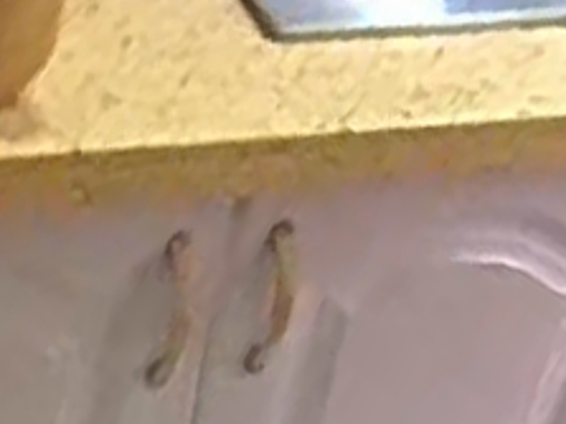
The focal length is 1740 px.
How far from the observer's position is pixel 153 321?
110.4 cm

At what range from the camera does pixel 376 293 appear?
1168mm

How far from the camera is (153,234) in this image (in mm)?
1045

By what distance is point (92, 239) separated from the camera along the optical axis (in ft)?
3.350

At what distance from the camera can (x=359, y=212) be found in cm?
108.5

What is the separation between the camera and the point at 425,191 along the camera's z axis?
1078 mm

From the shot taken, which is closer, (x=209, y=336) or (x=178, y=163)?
(x=178, y=163)

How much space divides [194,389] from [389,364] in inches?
6.01

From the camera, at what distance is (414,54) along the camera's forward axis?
3.532 feet

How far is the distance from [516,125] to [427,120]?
53 mm

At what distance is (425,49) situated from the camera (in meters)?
1.080

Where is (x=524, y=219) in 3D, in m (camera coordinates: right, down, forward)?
(0.154, 0.005, 1.162)

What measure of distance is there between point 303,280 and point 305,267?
0.041 feet

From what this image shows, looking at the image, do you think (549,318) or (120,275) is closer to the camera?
(120,275)

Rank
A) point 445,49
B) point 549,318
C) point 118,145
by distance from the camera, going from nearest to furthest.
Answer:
point 118,145 → point 445,49 → point 549,318

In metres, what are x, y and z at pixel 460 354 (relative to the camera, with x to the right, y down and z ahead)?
(0.125, 0.101, 1.273)

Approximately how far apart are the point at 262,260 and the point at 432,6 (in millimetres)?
191

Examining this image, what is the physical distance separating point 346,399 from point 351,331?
0.080m

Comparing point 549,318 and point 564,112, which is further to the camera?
point 549,318

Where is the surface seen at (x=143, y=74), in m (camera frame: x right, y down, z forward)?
(-0.082, -0.081, 1.025)

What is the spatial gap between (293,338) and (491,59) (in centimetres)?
23.0

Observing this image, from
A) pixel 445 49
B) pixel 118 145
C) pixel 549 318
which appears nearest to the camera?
pixel 118 145

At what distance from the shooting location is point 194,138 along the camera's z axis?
0.998 metres
